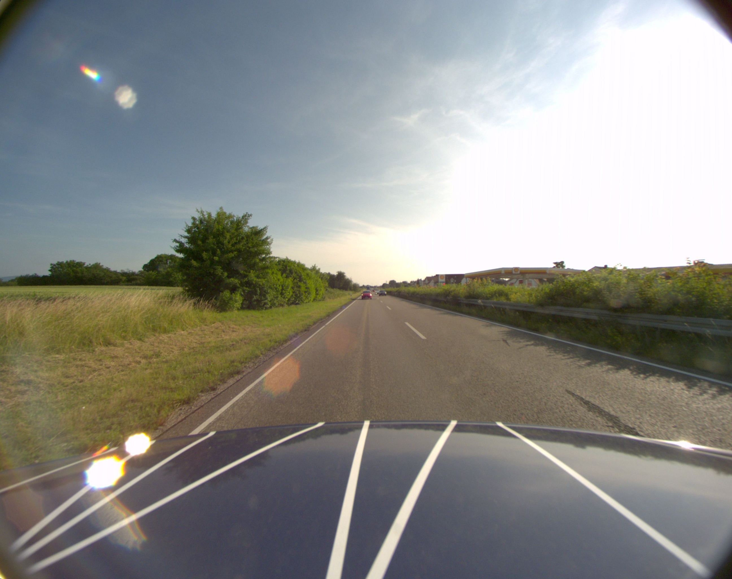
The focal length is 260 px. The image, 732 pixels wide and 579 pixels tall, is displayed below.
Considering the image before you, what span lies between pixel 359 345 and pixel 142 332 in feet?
22.9

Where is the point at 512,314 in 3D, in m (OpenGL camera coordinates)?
(6.21, -0.93, -11.00)

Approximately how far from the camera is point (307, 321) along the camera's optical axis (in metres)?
14.3

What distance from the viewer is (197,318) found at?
10867mm

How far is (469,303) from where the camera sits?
1675 cm

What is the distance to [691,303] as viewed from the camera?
18.4ft

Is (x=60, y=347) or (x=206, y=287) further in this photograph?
(x=206, y=287)

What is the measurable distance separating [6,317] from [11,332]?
1.17ft

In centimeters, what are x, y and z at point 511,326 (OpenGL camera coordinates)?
(596, -141, -1064)

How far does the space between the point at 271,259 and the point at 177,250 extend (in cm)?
566

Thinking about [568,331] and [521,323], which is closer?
[568,331]

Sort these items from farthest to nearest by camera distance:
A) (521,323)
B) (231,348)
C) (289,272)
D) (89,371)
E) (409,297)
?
1. (409,297)
2. (289,272)
3. (521,323)
4. (231,348)
5. (89,371)

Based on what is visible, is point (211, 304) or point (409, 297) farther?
point (409, 297)

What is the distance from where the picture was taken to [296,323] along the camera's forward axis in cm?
1321

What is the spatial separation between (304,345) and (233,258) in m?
11.6

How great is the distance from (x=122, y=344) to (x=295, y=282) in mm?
16812

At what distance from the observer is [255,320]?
1431cm

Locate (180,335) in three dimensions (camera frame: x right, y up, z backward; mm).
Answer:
(-6713, -1548, -9243)

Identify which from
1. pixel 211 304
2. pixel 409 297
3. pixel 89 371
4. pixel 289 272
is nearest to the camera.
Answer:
pixel 89 371

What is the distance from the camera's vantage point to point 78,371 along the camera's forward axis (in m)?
5.61

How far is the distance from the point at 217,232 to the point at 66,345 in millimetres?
12280

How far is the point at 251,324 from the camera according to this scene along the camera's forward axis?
1312 cm

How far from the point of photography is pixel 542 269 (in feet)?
153
